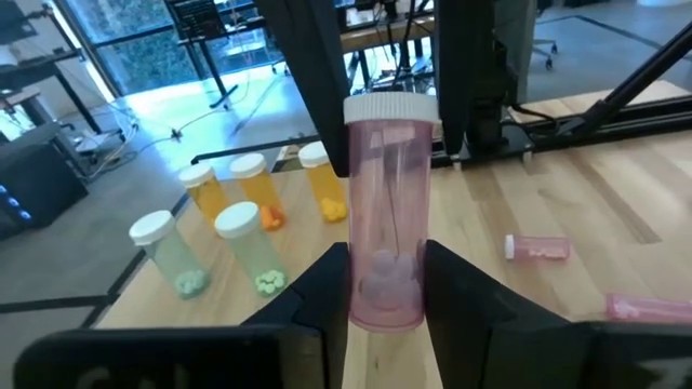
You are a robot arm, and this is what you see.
I want to touch the pink bottle at (393, 119). How should I move, in my own frame? Give it in mm.
Answer:
Right: 0mm; up: 44mm; back: 11mm
What is the remaining forward travel for the fingers to reach the white cap at (152, 227)? Give it in mm.
Answer:
101mm
The white cap at (152, 227) right of the gripper? (yes/no)
Answer:
No
